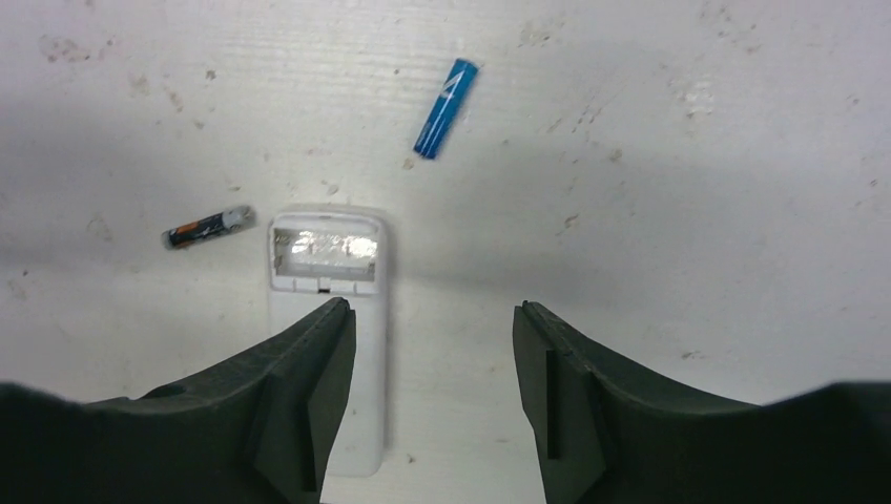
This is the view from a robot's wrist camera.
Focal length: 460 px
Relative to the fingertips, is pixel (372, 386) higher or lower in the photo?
lower
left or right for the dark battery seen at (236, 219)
left
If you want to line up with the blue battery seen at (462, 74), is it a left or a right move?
right
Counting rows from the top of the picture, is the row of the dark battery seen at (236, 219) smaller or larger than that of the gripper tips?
smaller
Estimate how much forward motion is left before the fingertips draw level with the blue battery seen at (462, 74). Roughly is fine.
4 inches
